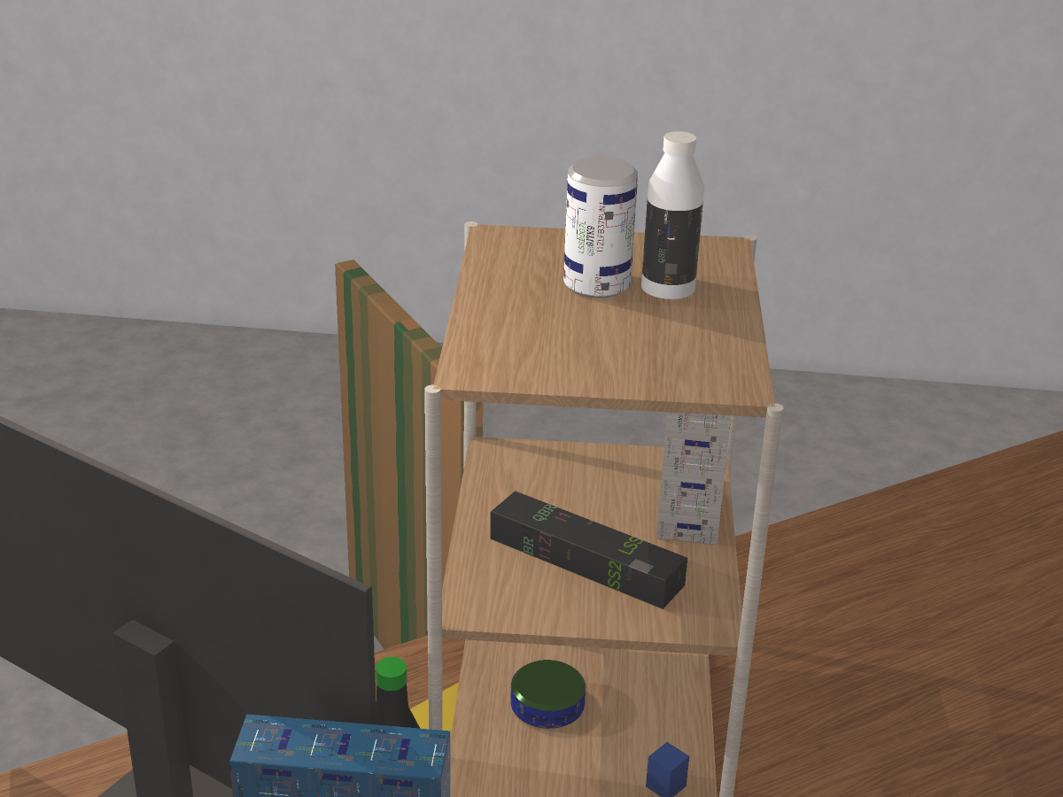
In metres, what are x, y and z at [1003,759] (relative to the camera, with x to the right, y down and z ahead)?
(0.531, 0.406, 1.703)

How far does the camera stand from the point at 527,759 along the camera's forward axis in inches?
65.59

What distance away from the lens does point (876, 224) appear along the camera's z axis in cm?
407.8

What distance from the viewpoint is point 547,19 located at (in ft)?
12.79

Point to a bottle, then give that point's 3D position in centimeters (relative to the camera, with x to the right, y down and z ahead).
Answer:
(673, 220), at (13.3, -16.7, 142.1)

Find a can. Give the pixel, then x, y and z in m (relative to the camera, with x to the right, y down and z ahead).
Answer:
(547, 693), at (0.018, 0.333, 1.706)

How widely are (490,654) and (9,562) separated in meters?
0.57

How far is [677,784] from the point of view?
161.8 centimetres

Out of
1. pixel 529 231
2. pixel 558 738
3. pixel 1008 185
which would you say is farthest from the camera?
pixel 1008 185

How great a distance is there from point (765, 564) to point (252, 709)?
2.755 feet

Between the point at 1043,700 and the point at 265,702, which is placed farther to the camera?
the point at 1043,700

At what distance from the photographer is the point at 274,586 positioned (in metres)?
1.29

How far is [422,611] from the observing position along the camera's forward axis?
2959 millimetres

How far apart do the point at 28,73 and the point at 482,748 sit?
3071 millimetres

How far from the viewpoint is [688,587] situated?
1.51 m

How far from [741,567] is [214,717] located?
813 millimetres

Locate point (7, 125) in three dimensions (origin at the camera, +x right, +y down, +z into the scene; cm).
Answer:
(-146.2, -76.3, 422.6)

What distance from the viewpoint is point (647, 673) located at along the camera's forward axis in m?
1.79
